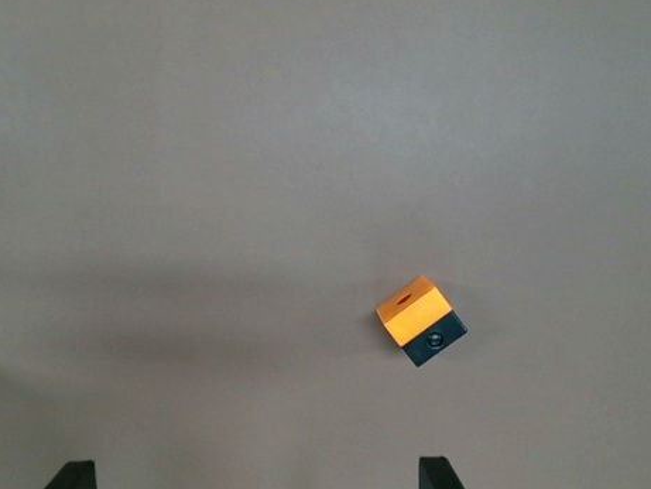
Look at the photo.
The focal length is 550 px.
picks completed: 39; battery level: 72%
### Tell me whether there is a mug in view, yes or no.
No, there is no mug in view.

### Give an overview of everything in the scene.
A small block, part orange and part black, sits at an angle on a plain grey surface, with a hole in its orange part and a round detail on its black part. Soft shadows fall across the surface, mostly on the left. Two dark gripper tips poke in at the bottom edge.

### Need the farther of the point at <487, 390> and the orange block at pixel <420, 320> from the camera. Tell me briefly.
Farther: the point at <487, 390>

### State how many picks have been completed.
39 picks have been completed.

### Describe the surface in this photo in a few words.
A plain, smooth grey surface.

